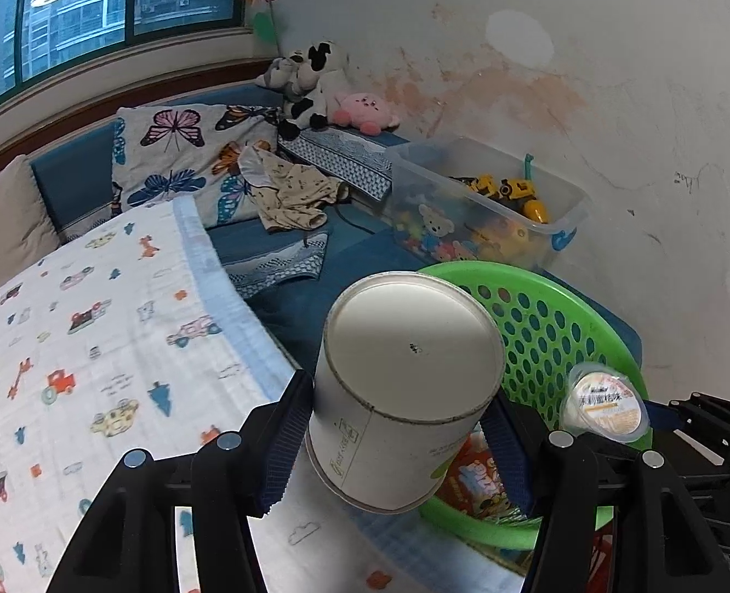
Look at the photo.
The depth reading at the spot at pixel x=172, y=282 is 0.301 m.
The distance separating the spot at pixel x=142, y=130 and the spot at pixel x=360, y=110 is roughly 0.710 m.
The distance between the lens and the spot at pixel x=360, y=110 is 0.973 m.
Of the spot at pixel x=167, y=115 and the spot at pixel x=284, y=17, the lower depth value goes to the spot at pixel x=167, y=115.
